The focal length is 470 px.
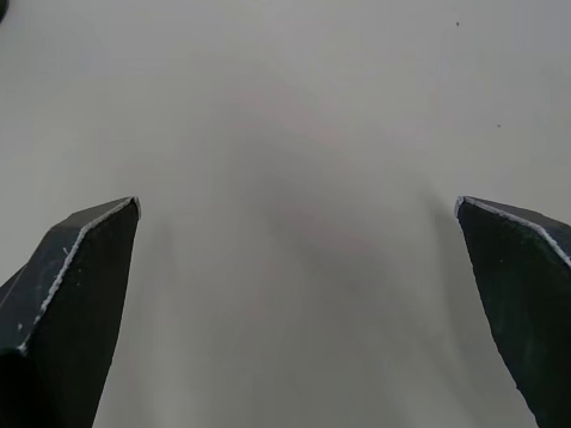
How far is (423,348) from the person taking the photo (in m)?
0.11

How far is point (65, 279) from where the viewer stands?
64 millimetres

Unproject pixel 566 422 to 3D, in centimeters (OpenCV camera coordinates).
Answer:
(4.0, 3.0, 7.0)

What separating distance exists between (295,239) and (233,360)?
0.109 ft

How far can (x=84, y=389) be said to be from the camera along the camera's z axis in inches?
2.76

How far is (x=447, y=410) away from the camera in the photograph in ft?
0.34

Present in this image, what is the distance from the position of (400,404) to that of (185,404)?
4.8cm

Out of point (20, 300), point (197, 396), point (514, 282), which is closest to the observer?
point (20, 300)

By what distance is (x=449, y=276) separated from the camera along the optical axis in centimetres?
11.4

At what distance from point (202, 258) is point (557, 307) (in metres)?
0.08

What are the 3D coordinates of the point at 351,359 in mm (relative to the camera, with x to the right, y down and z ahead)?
(15, 33, 110)

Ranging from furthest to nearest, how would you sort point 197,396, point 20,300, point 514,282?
point 197,396 → point 514,282 → point 20,300

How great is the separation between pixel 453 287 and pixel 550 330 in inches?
1.56

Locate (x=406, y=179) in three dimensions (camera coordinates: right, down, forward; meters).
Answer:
(0.032, -0.009, 0.126)

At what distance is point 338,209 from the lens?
12.5cm

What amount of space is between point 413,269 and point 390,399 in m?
0.03

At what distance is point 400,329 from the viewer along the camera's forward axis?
0.366 ft

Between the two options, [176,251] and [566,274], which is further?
[176,251]

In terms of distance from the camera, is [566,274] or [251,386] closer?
[566,274]

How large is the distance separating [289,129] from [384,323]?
0.06 m

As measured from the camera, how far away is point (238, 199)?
130 mm

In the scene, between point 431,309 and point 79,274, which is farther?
point 431,309

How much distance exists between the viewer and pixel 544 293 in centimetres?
7.4
